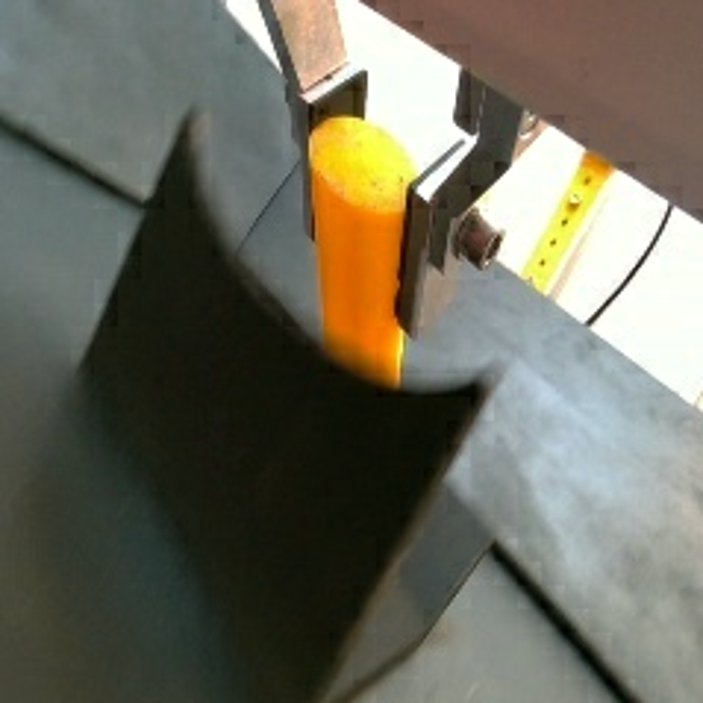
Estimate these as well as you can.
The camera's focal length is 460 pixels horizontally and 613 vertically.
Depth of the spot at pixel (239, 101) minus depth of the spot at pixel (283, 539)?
roughly 37.1 cm
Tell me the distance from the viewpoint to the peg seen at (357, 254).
roughly 11.8 cm
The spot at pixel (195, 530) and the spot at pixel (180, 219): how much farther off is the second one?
roughly 2.1 cm
